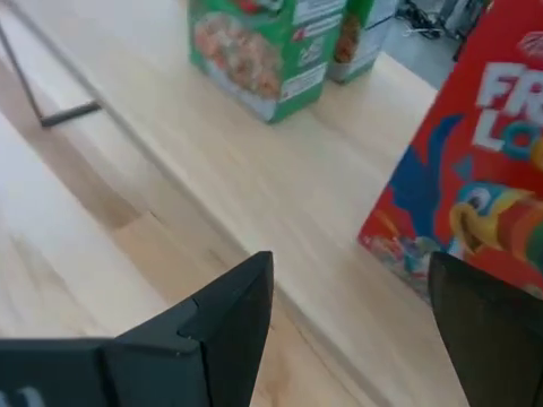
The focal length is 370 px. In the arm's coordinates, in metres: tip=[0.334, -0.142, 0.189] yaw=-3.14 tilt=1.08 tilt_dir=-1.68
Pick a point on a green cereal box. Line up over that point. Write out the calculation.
Green cereal box: pixel (261, 40)
Where the gripper would land: (317, 331)
Gap right in the image ≈ -0.040 m
Gap up in the image ≈ 0.118 m
Image right, in the arm's axes = (cos(yaw), sin(yaw)) = (cos(-3.14), sin(-3.14)) = (-1.000, -0.002)
Image up, in the arm's axes = (-sin(yaw), cos(yaw)) = (0.002, -1.000)
Move = gap right · image right + gap up · image up = -0.040 · (-1.000, -0.002) + 0.118 · (0.002, -1.000) = (0.040, -0.118) m
New position = tip + move = (0.334, -0.142) + (0.040, -0.118) = (0.374, -0.260) m
Length of the move = √(0.040² + (-0.118)²) = 0.125 m
Already lined up (within 0.02 m)? 0.125 ≥ 0.02, so no
